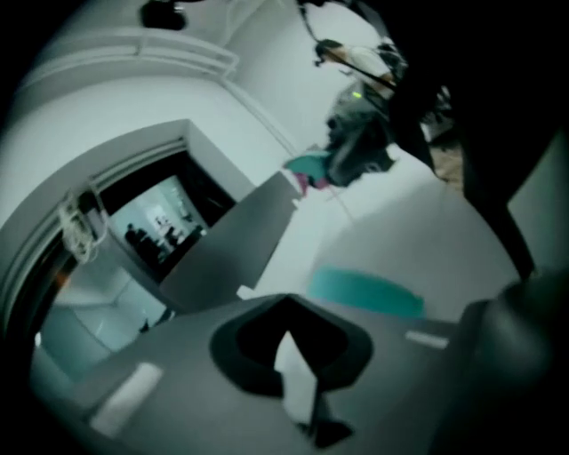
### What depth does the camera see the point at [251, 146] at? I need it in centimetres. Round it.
106 centimetres

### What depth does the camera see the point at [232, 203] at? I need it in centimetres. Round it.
100 centimetres

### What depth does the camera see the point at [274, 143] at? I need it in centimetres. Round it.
146 centimetres

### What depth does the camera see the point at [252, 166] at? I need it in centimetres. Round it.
94 centimetres

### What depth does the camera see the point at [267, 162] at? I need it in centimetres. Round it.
113 centimetres

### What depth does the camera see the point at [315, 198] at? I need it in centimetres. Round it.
70 centimetres

